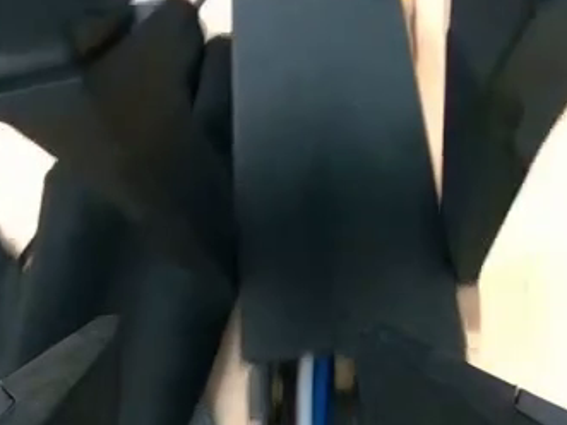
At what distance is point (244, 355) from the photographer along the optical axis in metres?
0.158

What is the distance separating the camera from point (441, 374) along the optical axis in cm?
8.2

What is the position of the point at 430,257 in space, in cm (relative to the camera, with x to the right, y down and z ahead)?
(4.1, 1.3, 16.7)

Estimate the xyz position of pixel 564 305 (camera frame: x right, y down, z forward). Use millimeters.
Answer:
(81, 28, 173)

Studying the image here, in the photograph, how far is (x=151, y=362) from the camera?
0.537ft

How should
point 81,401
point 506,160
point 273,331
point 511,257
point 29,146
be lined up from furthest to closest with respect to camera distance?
1. point 29,146
2. point 511,257
3. point 273,331
4. point 506,160
5. point 81,401

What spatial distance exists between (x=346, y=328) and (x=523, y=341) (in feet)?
0.174

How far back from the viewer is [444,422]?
0.258ft

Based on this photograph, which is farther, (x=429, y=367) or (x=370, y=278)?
(x=370, y=278)

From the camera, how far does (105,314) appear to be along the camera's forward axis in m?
0.174

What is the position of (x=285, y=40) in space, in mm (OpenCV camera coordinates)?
(0, -61, 206)

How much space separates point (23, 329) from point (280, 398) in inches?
3.45

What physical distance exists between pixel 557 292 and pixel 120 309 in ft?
0.435

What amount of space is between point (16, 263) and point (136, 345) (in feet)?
0.230

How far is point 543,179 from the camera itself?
0.192 metres

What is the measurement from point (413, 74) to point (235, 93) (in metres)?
0.060

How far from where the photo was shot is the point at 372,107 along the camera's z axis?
0.190 m

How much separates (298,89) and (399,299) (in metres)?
0.080

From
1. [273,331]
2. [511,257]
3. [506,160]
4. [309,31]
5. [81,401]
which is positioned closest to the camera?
[81,401]

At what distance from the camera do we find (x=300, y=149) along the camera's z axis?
186mm

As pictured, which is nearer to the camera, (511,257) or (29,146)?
(511,257)

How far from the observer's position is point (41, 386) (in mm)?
68
